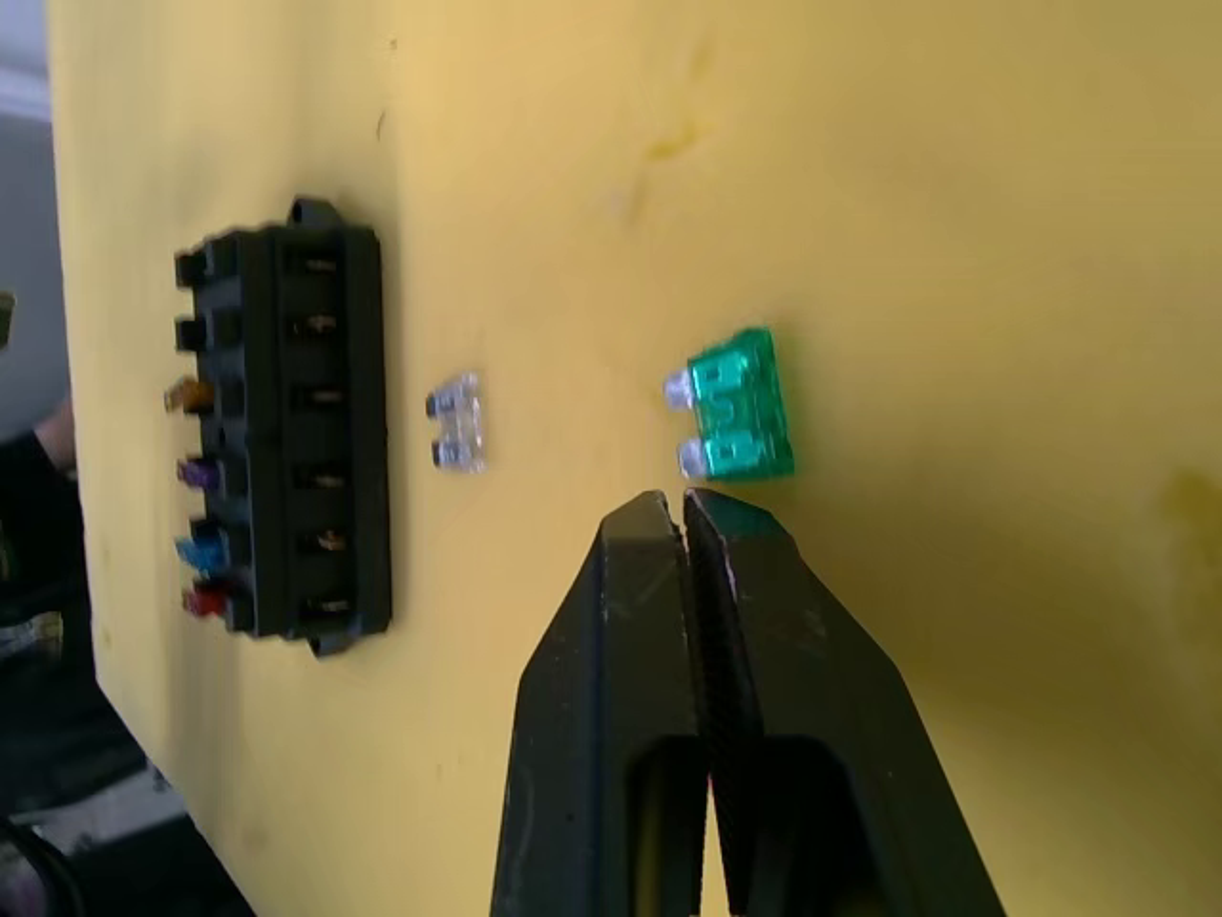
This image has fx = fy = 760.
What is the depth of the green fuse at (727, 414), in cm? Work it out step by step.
Actual size ~ 1.8 cm
Endpoints: (715, 346), (739, 479)
Size in pixels = sqrt((739 - 715)**2 + (479 - 346)**2) = 135 px
Depth = focal length * actual size / size in pixels = 760 * 1.8 / 135 = 10.1 cm
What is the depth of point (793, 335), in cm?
9.3
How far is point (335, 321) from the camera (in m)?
0.17
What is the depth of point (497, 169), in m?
0.13
